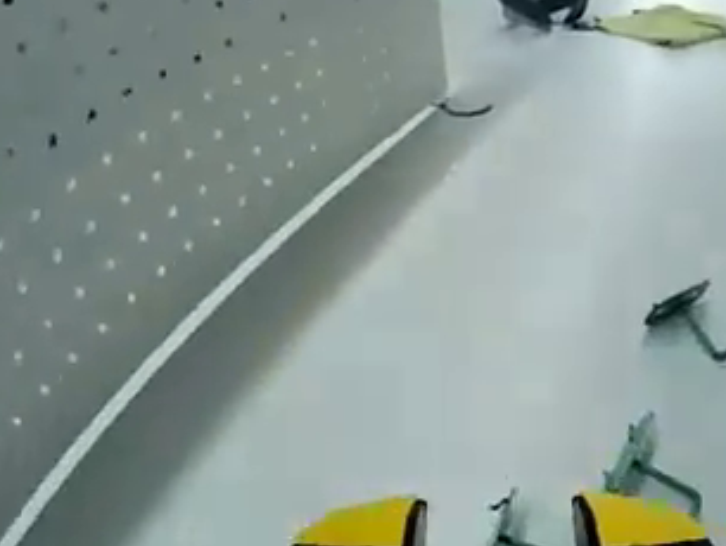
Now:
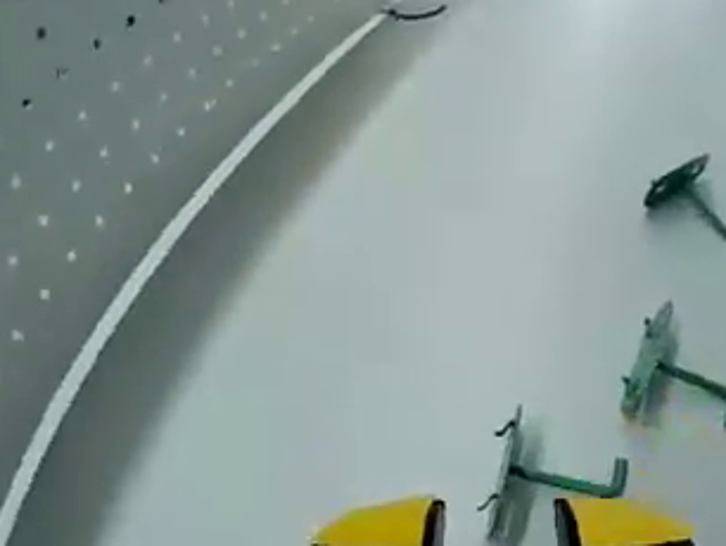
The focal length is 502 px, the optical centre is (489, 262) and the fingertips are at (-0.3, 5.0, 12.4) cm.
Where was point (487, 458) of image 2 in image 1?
[481, 525]
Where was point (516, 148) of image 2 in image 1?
[539, 258]
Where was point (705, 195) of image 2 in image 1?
[700, 317]
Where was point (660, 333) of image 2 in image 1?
[641, 438]
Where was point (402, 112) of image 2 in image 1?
[440, 210]
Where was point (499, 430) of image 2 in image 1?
[494, 505]
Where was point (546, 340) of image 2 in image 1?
[542, 434]
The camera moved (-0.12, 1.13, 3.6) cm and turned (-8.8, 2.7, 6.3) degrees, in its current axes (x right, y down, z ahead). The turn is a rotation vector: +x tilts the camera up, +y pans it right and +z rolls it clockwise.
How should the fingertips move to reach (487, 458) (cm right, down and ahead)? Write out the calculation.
In image 1: (481, 525)
Lens distortion: too large to triangulate
Estimated depth ≈ 16.6 cm
Right of the camera ≈ -0.1 cm
Down from the camera ≈ 6.8 cm
Offset = (right, down, depth) - fingertips = (-0.1, 6.8, 16.6) - (-0.3, 5.0, 12.4) = (0.2, 1.8, 4.2) cm
Between the fingers? no
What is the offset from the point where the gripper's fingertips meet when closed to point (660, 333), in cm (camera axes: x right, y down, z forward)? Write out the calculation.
In image 1: (641, 438)
Lens distortion: too large to triangulate
Estimated depth ≈ 18.1 cm
Right of the camera ≈ 6.5 cm
Down from the camera ≈ 2.7 cm
Offset = (right, down, depth) - fingertips = (6.5, 2.7, 18.1) - (-0.3, 5.0, 12.4) = (6.8, -2.3, 5.7) cm
Between the fingers? no
